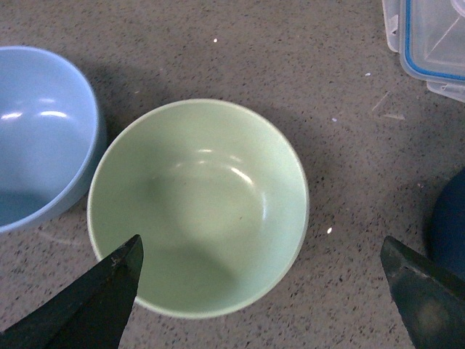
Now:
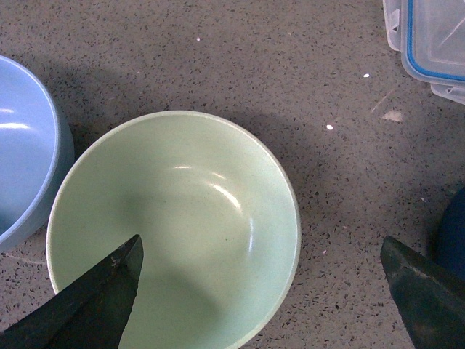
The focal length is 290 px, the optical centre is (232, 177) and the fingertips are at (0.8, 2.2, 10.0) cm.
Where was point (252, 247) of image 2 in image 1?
[265, 223]
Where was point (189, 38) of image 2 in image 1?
[207, 40]
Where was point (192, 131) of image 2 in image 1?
[212, 118]
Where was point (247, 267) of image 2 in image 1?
[259, 241]
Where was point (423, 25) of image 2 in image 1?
[420, 28]
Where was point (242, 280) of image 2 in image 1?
[255, 252]
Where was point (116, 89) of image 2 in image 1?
[141, 84]
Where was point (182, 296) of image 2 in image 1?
[200, 266]
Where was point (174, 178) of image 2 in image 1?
[194, 161]
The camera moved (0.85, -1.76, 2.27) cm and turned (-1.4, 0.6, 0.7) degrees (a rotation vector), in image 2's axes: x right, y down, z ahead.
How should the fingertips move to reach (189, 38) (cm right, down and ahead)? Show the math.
Same point in image 1: (207, 40)
Lens distortion: small
Without the rotation = (207, 40) rotated by (1.4, -0.6, -0.7) degrees = (202, 31)
Parallax in x = 202 − 189 = 13 px
Pixels from centre = 202 − 232 = -30 px
Depth = (focal length × move right − pixels from centre × move ahead) / parallax = (290 × 0.85 − (-30) × 2.27) / 13 = (246.5 − (-68.1)) / 13 = 314.6 / 13 = 24.2 cm
Right of the camera ≈ -3.7 cm
Down from the camera ≈ -11.7 cm
From the fingertips = (right, down, depth) − fingertips = (-3.7, -11.7, 24.2) − (0.8, 2.2, 10.0) = (-4.5, -13.9, 14.2) cm
Between the fingers? no
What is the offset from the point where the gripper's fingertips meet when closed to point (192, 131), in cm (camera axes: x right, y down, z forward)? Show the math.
Same point in image 1: (212, 118)
Lens distortion: small
Without the rotation = (212, 118) rotated by (1.4, -0.6, -0.7) degrees = (208, 111)
Parallax in y = 111 − 131 = -20 px
Pixels from centre = 111 − 177 = -66 px
Depth = (focal length × move down − pixels from centre × move ahead) / parallax = (290 × (-1.76) − (-66) × 2.27) / (-20) = (-510.4 − (-149.82)) / (-20) = -360.58 / (-20) = 18.0 cm
Right of the camera = (x − centre x) × depth / focal length = (192 − 232) × 18.0 / 290 = -2.5 cm
Down from the camera = (y − centre y) × depth / focal length = (131 − 177) × 18.0 / 290 = -2.9 cm
From the fingertips = (right, down, depth) − fingertips = (-2.5, -2.9, 18.0) − (0.8, 2.2, 10.0) = (-3.3, -5.1, 8.0) cm
Between the fingers? no
